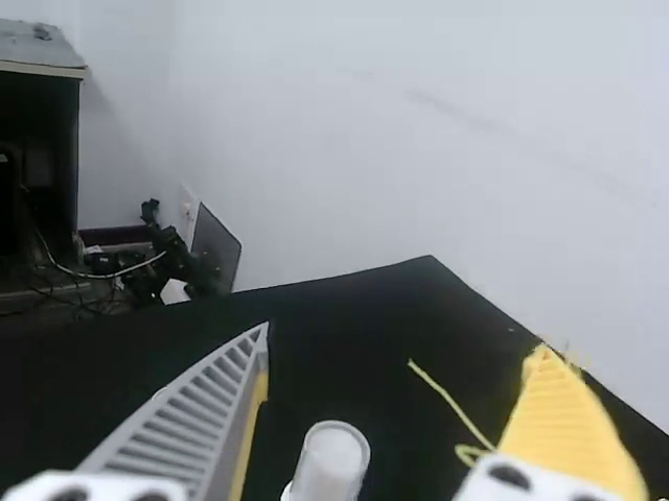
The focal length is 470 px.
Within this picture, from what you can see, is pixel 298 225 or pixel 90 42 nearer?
pixel 298 225

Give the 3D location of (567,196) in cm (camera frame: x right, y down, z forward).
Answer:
(30.6, -6.0, 59.5)

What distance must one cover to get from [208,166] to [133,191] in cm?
52.0

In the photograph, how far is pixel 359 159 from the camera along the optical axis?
85.6 cm

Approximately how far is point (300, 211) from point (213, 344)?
53.3cm

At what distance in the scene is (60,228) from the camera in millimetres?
1708

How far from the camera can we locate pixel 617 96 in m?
0.535

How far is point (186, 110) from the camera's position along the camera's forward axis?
1337mm

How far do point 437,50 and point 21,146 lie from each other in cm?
143.6

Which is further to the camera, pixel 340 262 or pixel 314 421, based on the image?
pixel 340 262

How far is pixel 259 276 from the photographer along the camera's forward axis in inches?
45.96

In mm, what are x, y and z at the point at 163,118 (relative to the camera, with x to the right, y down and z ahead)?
(-511, -408, 1539)

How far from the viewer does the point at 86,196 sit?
1643 mm

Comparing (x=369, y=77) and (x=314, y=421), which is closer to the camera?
(x=314, y=421)

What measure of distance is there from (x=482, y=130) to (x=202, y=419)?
0.654 m

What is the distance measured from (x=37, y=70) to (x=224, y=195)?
26.77 inches

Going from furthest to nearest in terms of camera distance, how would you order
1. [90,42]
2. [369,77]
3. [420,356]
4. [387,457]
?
[90,42]
[369,77]
[420,356]
[387,457]

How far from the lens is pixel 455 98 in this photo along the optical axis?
0.690 meters

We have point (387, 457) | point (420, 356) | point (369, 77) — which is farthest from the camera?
point (369, 77)

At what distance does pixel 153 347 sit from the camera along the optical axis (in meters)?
0.487

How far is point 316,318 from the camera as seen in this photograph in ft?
1.924

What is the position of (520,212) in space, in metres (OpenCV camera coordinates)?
(0.268, -0.044, 0.644)

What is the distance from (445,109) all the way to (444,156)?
68 mm
